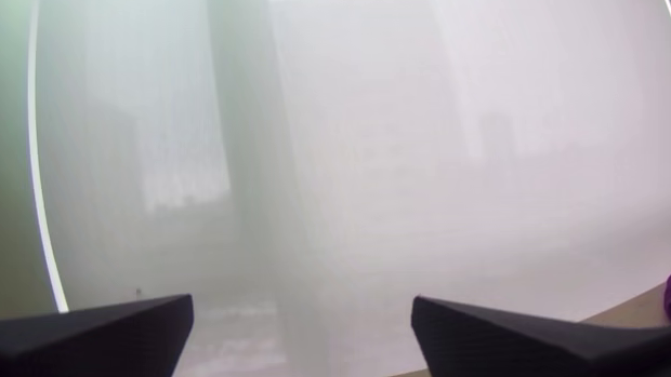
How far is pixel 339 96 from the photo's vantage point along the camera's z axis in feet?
2.213

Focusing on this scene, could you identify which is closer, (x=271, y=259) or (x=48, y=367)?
(x=48, y=367)

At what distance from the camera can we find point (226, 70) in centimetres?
65.9

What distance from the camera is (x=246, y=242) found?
67.1cm

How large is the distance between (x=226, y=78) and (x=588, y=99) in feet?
2.602

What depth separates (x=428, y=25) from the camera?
26.79 inches

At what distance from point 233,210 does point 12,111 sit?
0.612 meters

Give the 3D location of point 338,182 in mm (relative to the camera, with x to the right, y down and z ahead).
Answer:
(5, -12, 679)

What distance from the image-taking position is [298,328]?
0.684 metres

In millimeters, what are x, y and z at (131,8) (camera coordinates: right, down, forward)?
(-420, -394, 640)

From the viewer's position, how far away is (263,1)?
0.658m

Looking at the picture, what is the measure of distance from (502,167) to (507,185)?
0.036 metres

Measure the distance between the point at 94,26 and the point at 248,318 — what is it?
2.328 feet

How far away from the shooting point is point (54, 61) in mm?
630

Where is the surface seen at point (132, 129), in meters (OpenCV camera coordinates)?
(-0.394, -0.123, 0.650)

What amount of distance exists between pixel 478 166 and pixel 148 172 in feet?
2.097

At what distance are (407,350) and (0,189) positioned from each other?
3.296 feet

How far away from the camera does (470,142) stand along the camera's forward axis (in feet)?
2.270

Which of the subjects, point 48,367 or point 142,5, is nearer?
point 48,367

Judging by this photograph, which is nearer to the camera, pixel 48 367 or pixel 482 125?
pixel 48 367

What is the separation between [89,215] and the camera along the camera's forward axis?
2.128ft
